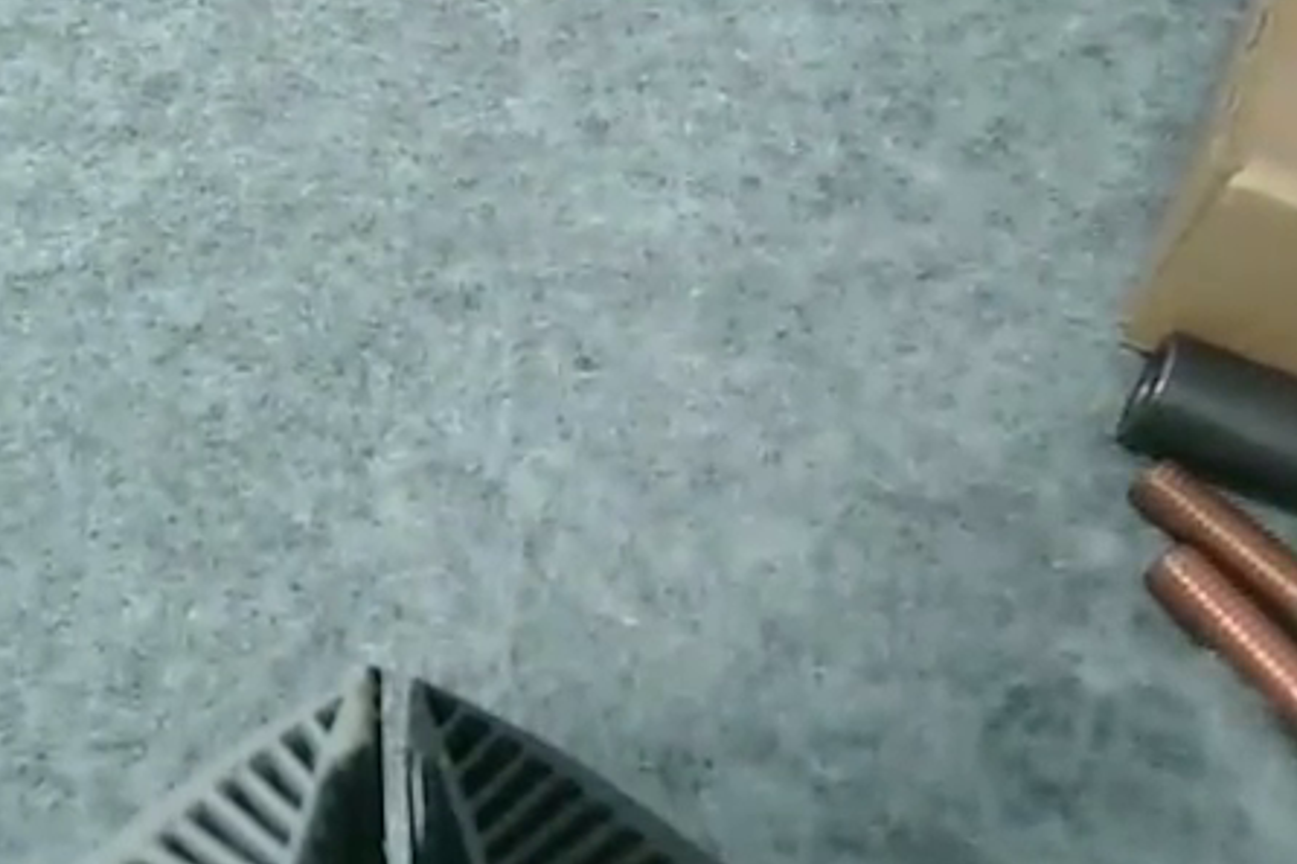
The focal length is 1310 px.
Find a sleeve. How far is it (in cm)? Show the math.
Location: (1266, 423)
Opposite edges: (1242, 494), (1290, 372)
Size in pixels = √((1290 - 1242)² + (494 - 372)²) = 131 px
Real size ≈ 1.8 cm
Distance from the camera = focal length · real size / size in pixels = 1310 · 1.8 / 131 = 18.0 cm
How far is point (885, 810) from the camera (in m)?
0.175
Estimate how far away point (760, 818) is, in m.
0.177
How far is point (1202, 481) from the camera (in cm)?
19.2
